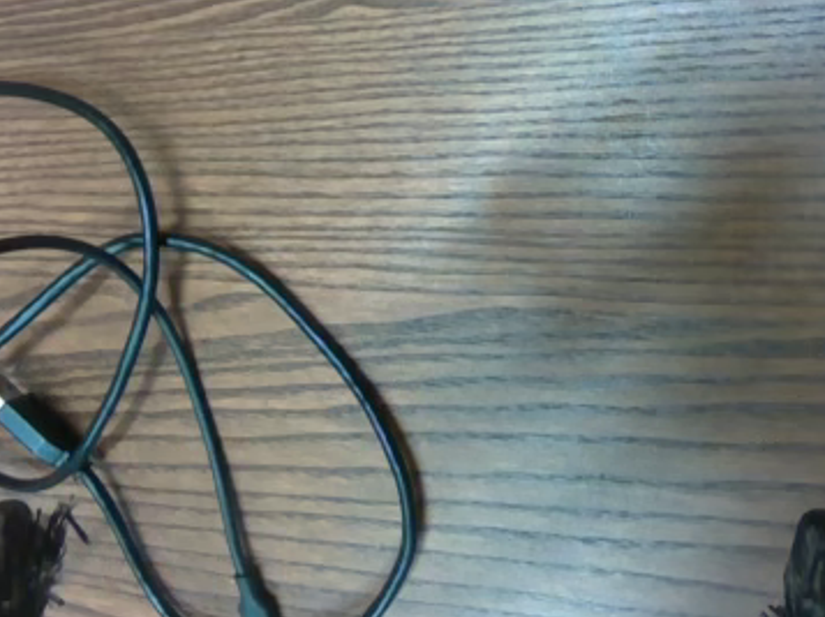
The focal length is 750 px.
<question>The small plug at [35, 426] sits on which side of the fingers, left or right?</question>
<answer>left</answer>
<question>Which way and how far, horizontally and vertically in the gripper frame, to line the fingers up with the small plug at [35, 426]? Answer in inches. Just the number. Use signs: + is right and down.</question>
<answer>(-5.5, 3.4)</answer>
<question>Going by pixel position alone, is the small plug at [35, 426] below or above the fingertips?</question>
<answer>above</answer>
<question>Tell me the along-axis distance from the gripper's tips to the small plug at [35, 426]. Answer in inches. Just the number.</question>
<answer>5.6</answer>
